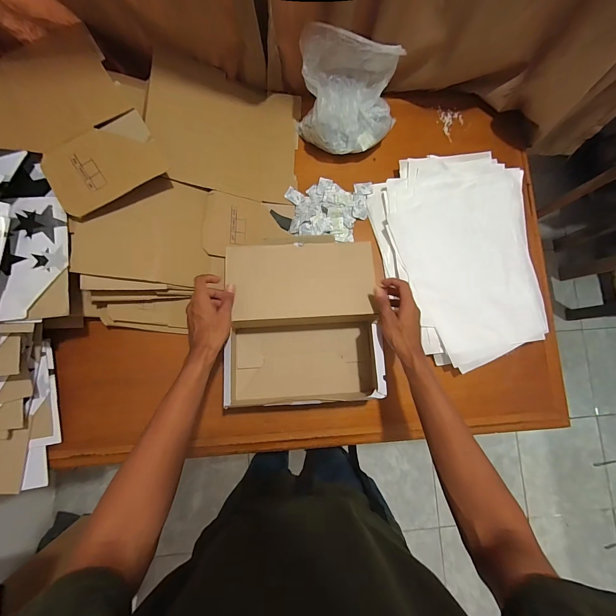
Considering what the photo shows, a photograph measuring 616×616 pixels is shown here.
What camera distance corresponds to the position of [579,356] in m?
1.498

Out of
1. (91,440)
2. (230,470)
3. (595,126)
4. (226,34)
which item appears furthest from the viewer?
(230,470)

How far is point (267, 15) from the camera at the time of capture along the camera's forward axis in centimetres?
49.6

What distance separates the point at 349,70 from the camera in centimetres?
61.8

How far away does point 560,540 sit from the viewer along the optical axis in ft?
4.444

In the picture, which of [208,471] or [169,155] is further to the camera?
[208,471]

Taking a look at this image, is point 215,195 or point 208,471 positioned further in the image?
point 208,471

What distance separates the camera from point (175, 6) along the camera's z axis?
508 mm

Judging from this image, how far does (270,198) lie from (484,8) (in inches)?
19.23

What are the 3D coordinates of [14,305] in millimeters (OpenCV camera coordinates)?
(-474, -4, 495)

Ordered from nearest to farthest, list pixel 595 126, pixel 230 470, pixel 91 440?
1. pixel 91 440
2. pixel 595 126
3. pixel 230 470

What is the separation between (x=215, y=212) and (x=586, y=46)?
68.5 cm

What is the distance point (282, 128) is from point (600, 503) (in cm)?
208.0

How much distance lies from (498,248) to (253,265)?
530mm

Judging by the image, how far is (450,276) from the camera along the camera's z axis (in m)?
0.663

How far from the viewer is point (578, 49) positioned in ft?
1.632

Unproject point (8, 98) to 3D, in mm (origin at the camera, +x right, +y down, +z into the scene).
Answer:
(-573, -401, 586)

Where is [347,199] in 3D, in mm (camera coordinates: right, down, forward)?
(87, -241, 677)

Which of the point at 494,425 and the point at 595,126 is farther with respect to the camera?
the point at 595,126

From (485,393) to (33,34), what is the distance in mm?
1184

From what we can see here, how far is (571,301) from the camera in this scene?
1.502 m

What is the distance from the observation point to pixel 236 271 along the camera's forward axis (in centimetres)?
57.4

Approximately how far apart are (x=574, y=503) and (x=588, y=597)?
1.633m
